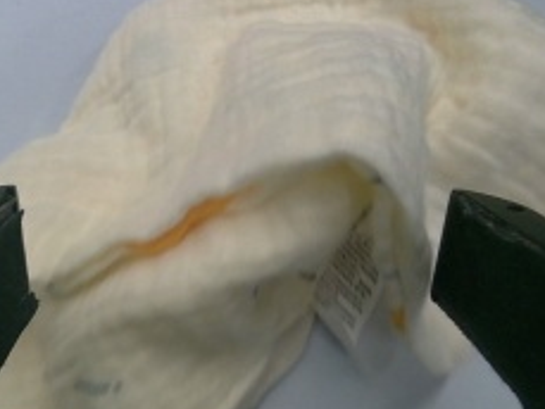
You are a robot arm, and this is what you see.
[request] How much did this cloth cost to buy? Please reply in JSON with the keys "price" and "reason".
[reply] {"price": null, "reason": "The photo doesn't show what the cloth cost, so I can't tell."}
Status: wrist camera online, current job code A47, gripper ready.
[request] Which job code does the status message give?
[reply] The job code given is A47.
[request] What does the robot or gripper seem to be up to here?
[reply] It seems to be reaching in to grasp or handle a piece of soft fabric.
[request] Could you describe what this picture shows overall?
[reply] A crumpled, cream-coloured piece of crinkly fabric lies on a pale bluish-grey surface, with some orange showing in its folds and a white printed tag sticking out. Dark gripper fingers come in from the left and right edges. The picture is rather blurry.
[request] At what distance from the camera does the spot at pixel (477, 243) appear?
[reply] About 9.7 cm from the camera.
